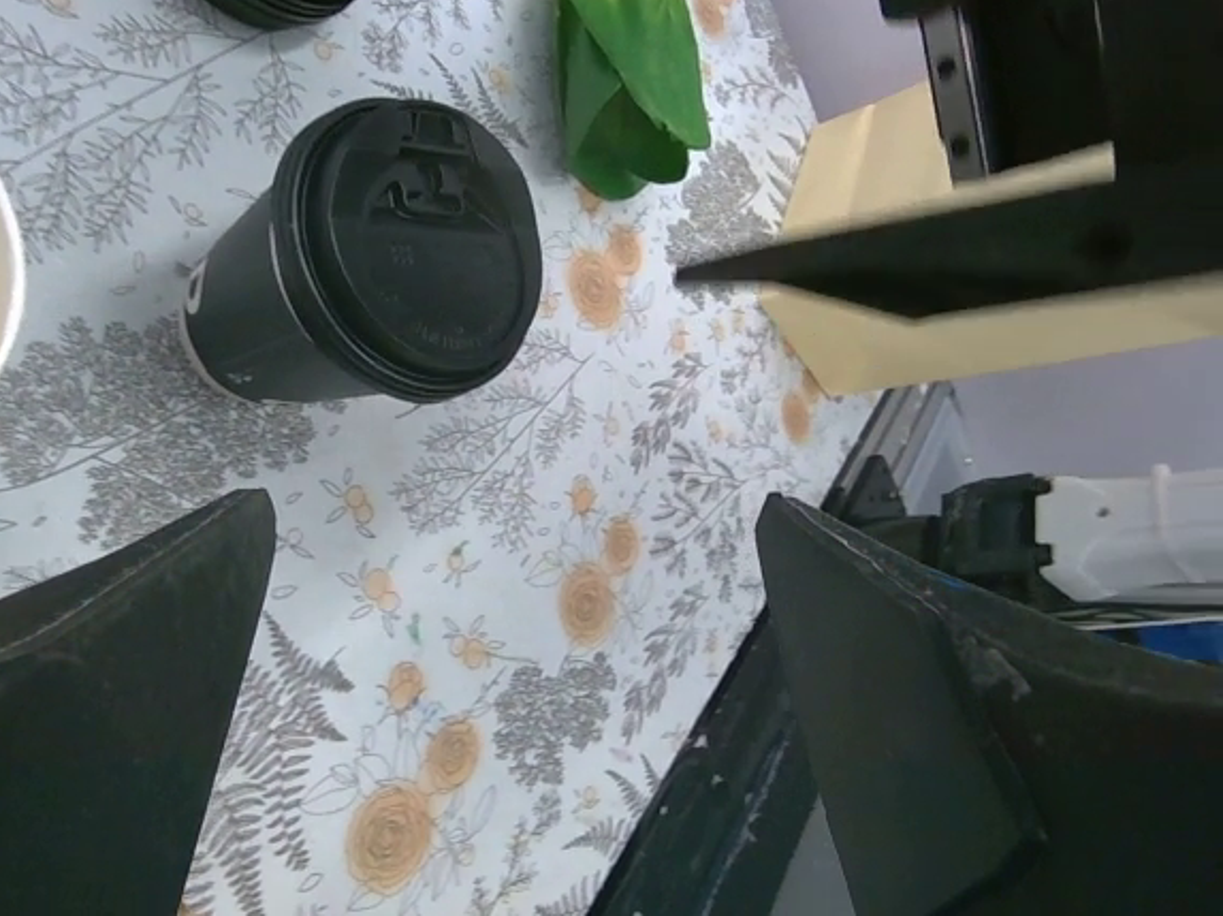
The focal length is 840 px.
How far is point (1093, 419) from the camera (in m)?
0.768
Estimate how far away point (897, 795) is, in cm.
9.6
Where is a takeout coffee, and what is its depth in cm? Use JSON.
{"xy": [380, 274], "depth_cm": 22.2}
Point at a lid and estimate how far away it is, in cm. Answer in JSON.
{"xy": [419, 231], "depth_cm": 23.4}
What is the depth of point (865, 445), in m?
0.684
